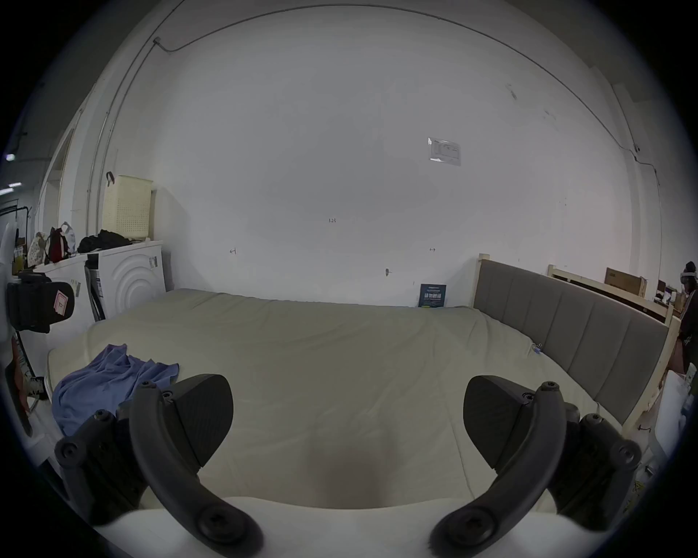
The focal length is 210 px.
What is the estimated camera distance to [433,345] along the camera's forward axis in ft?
2.332

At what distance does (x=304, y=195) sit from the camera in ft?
3.722

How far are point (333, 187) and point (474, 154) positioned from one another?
0.974 m

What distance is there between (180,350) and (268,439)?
47.7cm

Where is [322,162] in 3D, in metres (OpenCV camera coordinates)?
(-0.157, -0.689, 1.089)

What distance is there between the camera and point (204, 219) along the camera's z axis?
116.1 centimetres

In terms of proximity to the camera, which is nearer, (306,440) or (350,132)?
(306,440)

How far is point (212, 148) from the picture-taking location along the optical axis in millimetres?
1050

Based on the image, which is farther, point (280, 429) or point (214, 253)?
point (214, 253)

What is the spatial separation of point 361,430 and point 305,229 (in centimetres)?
105.8

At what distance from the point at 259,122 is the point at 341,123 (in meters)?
0.554

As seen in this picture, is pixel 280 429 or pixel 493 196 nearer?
pixel 280 429

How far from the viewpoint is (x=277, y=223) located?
1170 mm

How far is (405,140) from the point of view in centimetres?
104.4

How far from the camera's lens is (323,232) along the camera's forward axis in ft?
3.867

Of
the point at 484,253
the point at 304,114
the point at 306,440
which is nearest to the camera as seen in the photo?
the point at 306,440

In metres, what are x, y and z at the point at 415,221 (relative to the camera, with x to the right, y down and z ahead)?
(0.395, -0.344, 1.156)

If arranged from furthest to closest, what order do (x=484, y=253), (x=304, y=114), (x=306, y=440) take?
1. (x=484, y=253)
2. (x=304, y=114)
3. (x=306, y=440)

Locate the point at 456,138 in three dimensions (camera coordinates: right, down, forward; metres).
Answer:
(0.697, -0.920, 1.022)

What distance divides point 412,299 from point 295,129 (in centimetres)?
130.5

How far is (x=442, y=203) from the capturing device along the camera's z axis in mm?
1128

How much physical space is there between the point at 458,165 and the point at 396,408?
4.423ft

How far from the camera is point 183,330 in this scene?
64.8 centimetres
